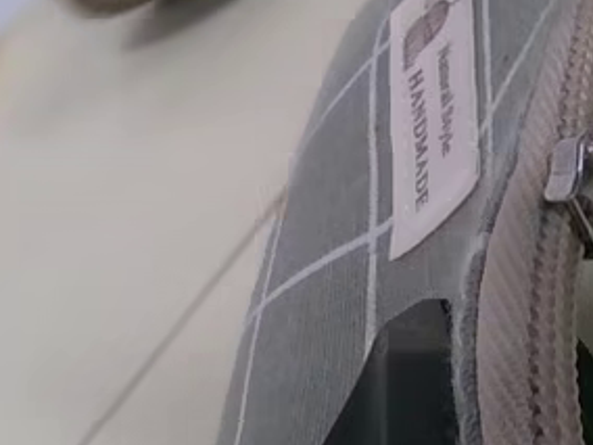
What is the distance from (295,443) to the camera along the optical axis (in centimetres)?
11.7

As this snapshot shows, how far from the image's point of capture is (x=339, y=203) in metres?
0.136

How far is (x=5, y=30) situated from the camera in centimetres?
53.7

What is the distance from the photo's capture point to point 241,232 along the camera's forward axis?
0.223 meters

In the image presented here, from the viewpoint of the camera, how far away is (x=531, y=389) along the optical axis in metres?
0.064

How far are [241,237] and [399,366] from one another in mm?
152

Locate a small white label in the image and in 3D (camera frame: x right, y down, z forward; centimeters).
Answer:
(437,95), at (2.1, -1.8, 12.0)

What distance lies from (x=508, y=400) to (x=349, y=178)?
7.7cm

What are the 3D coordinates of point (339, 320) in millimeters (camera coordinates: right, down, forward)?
(6, 15, 121)

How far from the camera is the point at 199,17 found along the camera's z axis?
355 mm

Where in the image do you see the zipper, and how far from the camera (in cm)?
[548,441], 6.1 cm

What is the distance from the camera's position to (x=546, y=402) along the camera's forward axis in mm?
63

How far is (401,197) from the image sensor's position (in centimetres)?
11.8

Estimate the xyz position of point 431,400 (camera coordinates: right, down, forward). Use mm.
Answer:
(11, 15, 67)

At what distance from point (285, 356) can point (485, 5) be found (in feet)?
0.201
